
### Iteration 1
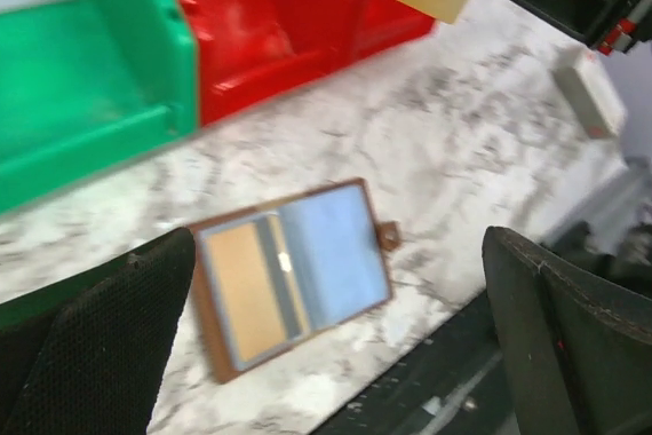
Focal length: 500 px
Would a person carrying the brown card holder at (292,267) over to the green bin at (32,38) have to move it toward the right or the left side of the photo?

left

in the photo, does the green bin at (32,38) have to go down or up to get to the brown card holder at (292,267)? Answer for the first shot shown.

down


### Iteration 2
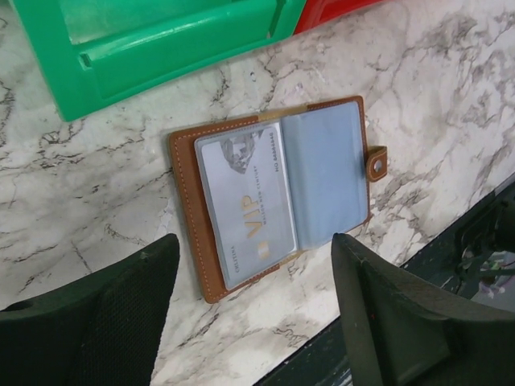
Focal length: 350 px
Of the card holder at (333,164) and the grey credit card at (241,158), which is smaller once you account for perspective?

the grey credit card

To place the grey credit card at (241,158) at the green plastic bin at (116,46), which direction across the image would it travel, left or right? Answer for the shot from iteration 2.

left

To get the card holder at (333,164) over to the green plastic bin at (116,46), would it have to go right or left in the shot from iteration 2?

left

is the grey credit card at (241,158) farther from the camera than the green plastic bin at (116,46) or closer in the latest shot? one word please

farther

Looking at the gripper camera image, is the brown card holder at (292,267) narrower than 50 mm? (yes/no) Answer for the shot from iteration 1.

no

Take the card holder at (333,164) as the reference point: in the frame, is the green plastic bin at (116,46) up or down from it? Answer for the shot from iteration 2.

up

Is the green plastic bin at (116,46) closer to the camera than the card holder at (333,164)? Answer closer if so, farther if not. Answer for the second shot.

closer

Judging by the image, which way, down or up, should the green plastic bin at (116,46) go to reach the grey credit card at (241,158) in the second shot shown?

down

